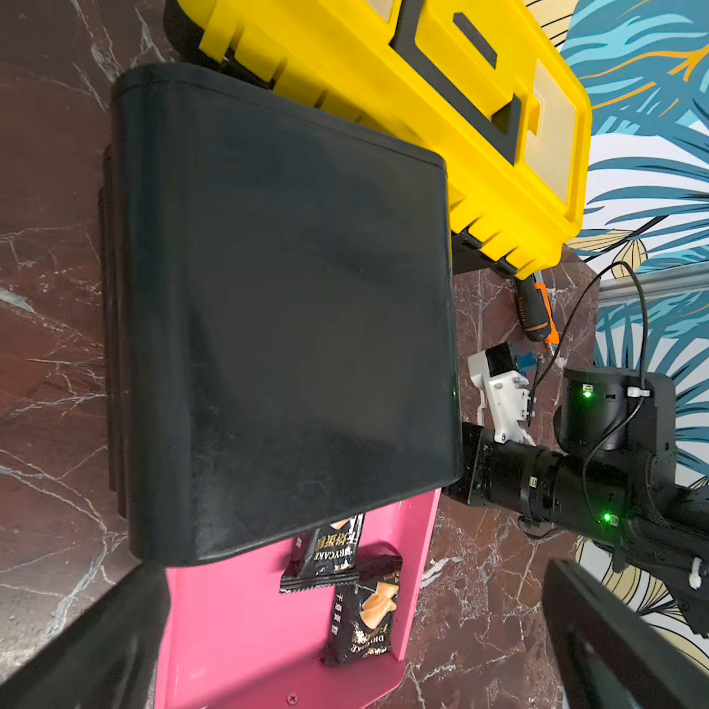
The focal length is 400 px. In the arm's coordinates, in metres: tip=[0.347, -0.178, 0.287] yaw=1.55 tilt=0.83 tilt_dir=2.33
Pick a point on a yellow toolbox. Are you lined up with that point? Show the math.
Yellow toolbox: at (452, 75)
Spot straight below the gripper: (224, 497)
Error right in the picture ≈ 0.155 m
Error up in the picture ≈ 0.244 m
Picture right, in the arm's axes = (cos(yaw), sin(yaw)) = (cos(1.55), sin(1.55)) = (0.021, 1.000)
Picture up, in the arm's axes = (-sin(yaw), cos(yaw)) = (-1.000, 0.021)
Move = error right × picture right + error up × picture up = 0.155 × (0.021, 1.000) + 0.244 × (-1.000, 0.021) = (-0.241, 0.160) m
Goal = tip + move = (0.347, -0.178) + (-0.241, 0.160) = (0.106, -0.018) m
Length of the move = √((-0.241)² + 0.160²) = 0.289 m
Lined up (within 0.02 m)? 0.289 ≥ 0.02, so no
